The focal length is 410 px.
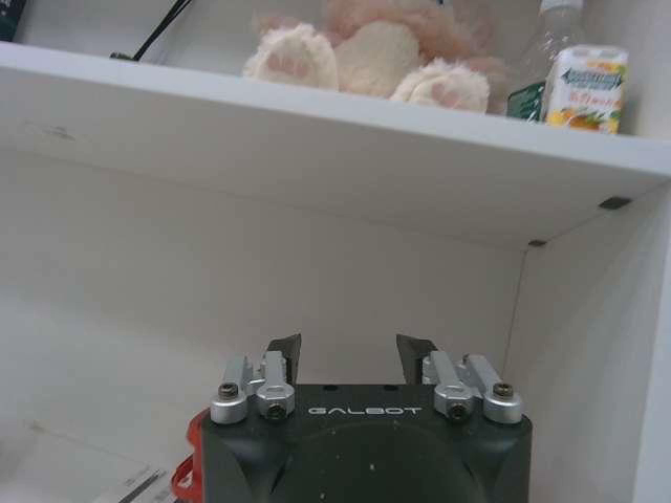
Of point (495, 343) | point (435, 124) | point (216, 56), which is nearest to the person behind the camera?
point (435, 124)

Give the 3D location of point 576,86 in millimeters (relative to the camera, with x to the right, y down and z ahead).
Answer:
(149, -103, 248)

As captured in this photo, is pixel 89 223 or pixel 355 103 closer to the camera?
pixel 355 103

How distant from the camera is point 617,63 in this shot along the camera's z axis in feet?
0.800

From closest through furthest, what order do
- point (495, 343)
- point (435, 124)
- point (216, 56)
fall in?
point (435, 124) → point (495, 343) → point (216, 56)

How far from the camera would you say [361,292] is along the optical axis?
0.433m

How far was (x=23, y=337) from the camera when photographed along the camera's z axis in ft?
1.586

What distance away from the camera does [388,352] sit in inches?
16.66

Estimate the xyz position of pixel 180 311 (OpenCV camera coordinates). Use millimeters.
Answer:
(-170, 64, 458)

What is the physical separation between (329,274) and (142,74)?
26.2 cm

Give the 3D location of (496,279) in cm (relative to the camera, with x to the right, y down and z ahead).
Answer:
(16.7, 2.5, 41.5)

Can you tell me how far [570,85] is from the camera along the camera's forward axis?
0.817ft

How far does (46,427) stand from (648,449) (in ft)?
1.841

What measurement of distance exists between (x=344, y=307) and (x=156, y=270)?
22.0 cm

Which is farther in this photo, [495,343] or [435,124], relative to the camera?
[495,343]

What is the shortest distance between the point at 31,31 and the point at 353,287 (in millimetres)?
553

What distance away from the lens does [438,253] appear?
1.399ft

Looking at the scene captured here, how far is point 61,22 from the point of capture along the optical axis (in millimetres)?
542

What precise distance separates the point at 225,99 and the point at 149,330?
0.325 metres

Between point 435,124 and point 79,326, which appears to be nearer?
point 435,124

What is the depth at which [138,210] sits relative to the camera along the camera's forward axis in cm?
48.0

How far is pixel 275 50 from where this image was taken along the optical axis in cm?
25.2

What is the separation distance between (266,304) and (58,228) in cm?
28.1
